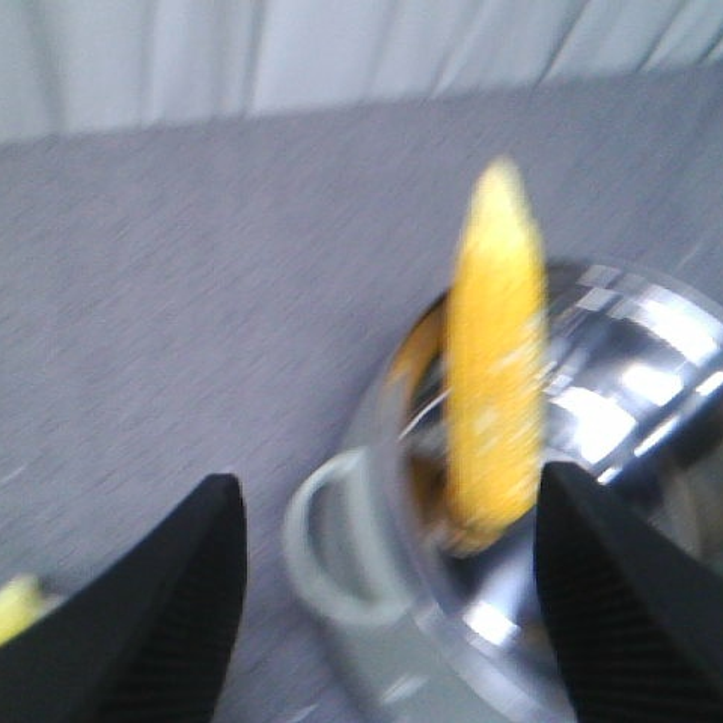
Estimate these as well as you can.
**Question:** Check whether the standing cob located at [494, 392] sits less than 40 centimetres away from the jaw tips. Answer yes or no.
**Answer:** yes

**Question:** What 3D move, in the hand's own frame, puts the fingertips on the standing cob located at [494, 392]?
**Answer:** 5.5 centimetres to the right / 8.8 centimetres down / 22.2 centimetres forward

